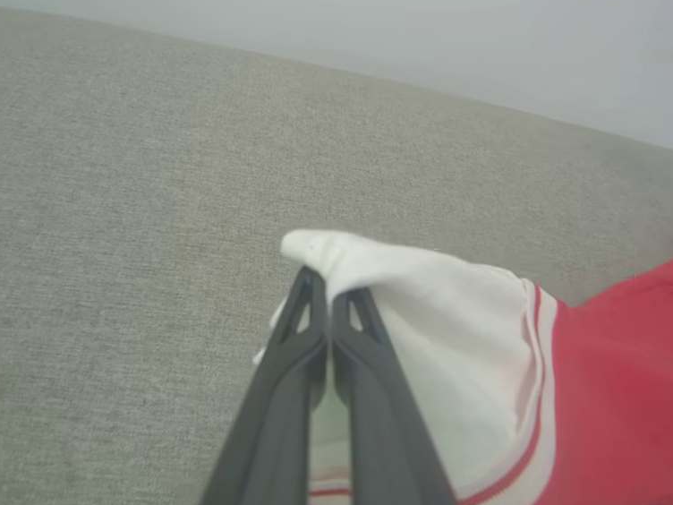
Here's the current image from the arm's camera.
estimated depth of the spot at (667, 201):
38.1 cm
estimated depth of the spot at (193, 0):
52.8 cm
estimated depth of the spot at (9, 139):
24.9 cm
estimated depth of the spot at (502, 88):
62.4 cm
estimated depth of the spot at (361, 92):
39.4 cm
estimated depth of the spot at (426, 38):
57.0 cm
